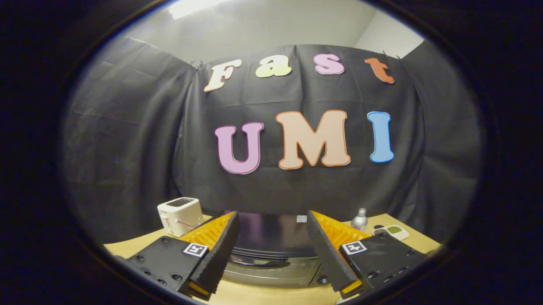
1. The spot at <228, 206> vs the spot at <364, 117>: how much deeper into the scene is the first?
13.7 cm
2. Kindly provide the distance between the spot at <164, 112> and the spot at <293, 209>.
108.4 cm
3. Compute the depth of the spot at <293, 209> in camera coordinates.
66.4 cm
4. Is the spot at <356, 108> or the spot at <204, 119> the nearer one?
the spot at <356, 108>
